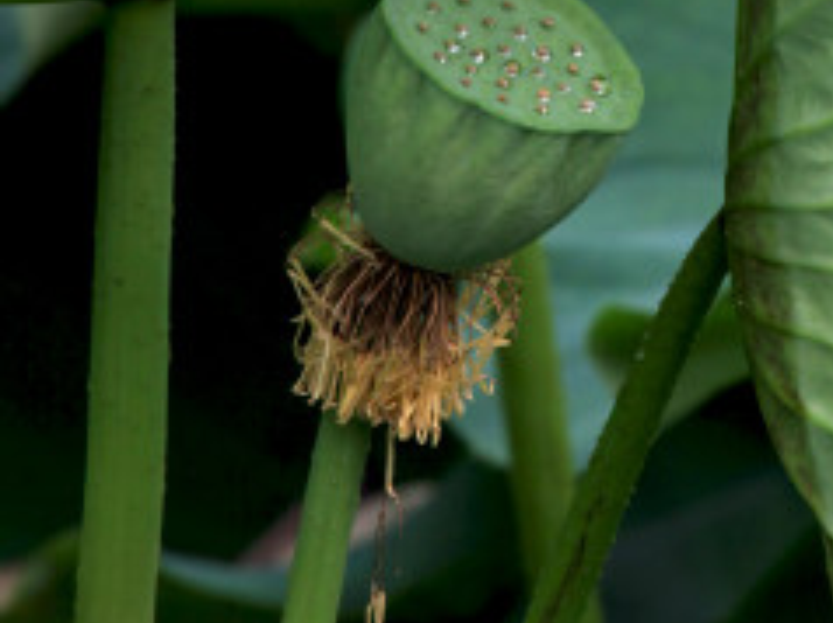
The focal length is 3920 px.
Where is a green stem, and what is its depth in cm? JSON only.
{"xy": [127, 575], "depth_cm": 87.3}
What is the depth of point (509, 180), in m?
0.821
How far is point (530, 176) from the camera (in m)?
0.823
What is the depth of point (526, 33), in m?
0.846
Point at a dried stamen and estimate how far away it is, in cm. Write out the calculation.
Pixel: (397, 334)
Edge pixels: (299, 316), (505, 344)
Apparent span = sqrt((505 - 299)^2 + (344 - 316)^2) = 208 px
Physical span ≈ 4.5 cm
Distance = focal length * physical span / apparent span = 3920 * 4.5 / 208 = 84.8 cm
